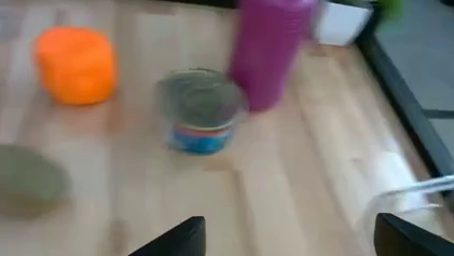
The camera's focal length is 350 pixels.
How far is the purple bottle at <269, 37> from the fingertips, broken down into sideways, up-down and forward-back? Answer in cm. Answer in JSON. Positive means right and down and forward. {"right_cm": -0.7, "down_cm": -6.0, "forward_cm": 25.6}
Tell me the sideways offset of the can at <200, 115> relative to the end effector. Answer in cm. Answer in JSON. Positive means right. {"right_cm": -7.2}
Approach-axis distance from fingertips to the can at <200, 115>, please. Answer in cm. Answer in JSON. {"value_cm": 23.1}
